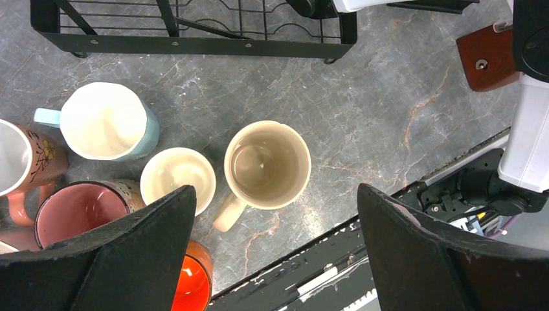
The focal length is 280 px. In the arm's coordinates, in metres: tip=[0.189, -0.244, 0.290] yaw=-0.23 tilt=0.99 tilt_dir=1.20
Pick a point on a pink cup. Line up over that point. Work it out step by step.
Pink cup: at (90, 203)
Spot straight below the gripper: (239, 186)
Gap right in the picture ≈ -0.196 m
Gap up in the picture ≈ -0.020 m
Picture right, in the arm's axes = (cos(yaw), sin(yaw)) = (cos(-0.23), sin(-0.23)) = (0.974, -0.228)
Picture up, in the arm's axes = (-sin(yaw), cos(yaw)) = (0.228, 0.974)
Move = gap right × picture right + gap up × picture up = -0.196 × (0.974, -0.228) + (-0.020) × (0.228, 0.974) = (-0.195, 0.025) m
New position = tip + move = (0.189, -0.244) + (-0.195, 0.025) = (-0.006, -0.219) m
Length of the move = √((-0.195)² + 0.025²) = 0.197 m
Lined up already (within 0.02 m)? 0.197 ≥ 0.02, so no
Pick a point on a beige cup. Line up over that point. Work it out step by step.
Beige cup: at (267, 157)
Spot straight below the gripper: (239, 186)
Gap right in the picture ≈ 0.042 m
Gap up in the picture ≈ 0.044 m
Picture right, in the arm's axes = (cos(yaw), sin(yaw)) = (cos(-0.23), sin(-0.23)) = (0.974, -0.228)
Picture up, in the arm's axes = (-sin(yaw), cos(yaw)) = (0.228, 0.974)
Move = gap right × picture right + gap up × picture up = 0.042 × (0.974, -0.228) + 0.044 × (0.228, 0.974) = (0.051, 0.033) m
New position = tip + move = (0.189, -0.244) + (0.051, 0.033) = (0.240, -0.211) m
Length of the move = √(0.051² + 0.033²) = 0.061 m
Lined up already (within 0.02 m)? 0.061 ≥ 0.02, so no
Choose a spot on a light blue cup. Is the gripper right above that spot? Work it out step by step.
Light blue cup: at (105, 121)
Spot straight below the gripper: (239, 186)
Gap right in the picture ≈ -0.176 m
Gap up in the picture ≈ 0.087 m
Picture right, in the arm's axes = (cos(yaw), sin(yaw)) = (cos(-0.23), sin(-0.23)) = (0.974, -0.228)
Picture up, in the arm's axes = (-sin(yaw), cos(yaw)) = (0.228, 0.974)
Move = gap right × picture right + gap up × picture up = -0.176 × (0.974, -0.228) + 0.087 × (0.228, 0.974) = (-0.152, 0.125) m
New position = tip + move = (0.189, -0.244) + (-0.152, 0.125) = (0.037, -0.119) m
Length of the move = √((-0.152)² + 0.125²) = 0.197 m
Lined up (within 0.02 m)? 0.197 ≥ 0.02, so no
